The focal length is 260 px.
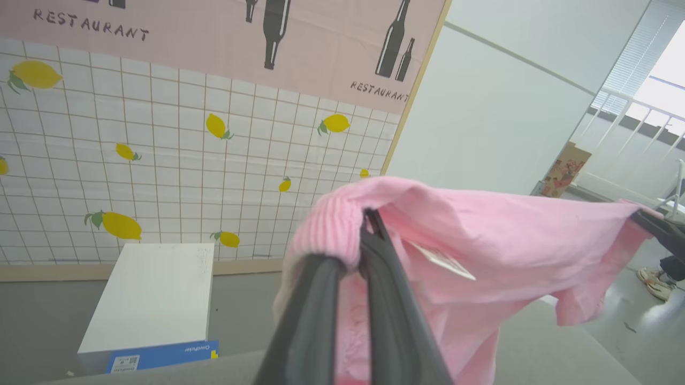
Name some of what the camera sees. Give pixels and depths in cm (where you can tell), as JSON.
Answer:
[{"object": "garment", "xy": [481, 235]}, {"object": "lemon-patterned grid panel", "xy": [160, 161], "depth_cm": 57.6}, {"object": "white label", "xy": [441, 261]}, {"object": "white box", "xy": [152, 299], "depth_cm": 56.2}]

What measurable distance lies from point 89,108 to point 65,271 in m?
0.467

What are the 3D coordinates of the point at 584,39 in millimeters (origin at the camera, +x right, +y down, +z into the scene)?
(989, -580, 1003)

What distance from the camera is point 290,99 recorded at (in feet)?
1.977

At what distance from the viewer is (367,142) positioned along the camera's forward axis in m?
0.734

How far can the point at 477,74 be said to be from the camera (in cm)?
91.3

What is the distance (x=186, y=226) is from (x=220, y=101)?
35.4cm

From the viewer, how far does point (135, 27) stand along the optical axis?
17.42 inches

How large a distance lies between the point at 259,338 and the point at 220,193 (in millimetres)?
411

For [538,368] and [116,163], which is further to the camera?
[116,163]

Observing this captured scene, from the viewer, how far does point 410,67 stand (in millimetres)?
660

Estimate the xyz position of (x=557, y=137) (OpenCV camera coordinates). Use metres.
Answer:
(1.080, -0.224, 1.264)

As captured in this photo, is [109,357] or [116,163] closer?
[109,357]

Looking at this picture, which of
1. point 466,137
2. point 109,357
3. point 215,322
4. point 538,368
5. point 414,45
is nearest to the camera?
point 538,368

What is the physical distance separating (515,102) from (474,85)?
25.2 centimetres

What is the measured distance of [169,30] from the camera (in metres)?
0.462

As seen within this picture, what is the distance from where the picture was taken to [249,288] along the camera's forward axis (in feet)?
2.678

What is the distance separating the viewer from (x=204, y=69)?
0.513 meters
